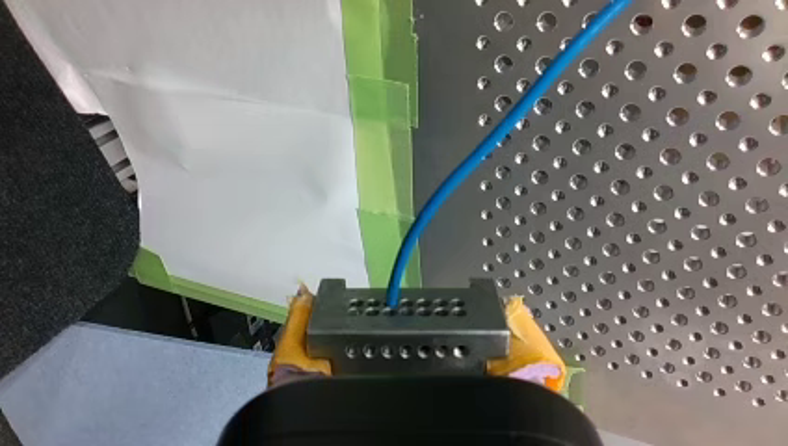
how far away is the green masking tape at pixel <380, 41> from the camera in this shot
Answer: In camera coordinates, the green masking tape at pixel <380, 41> has a depth of 29.5 cm.
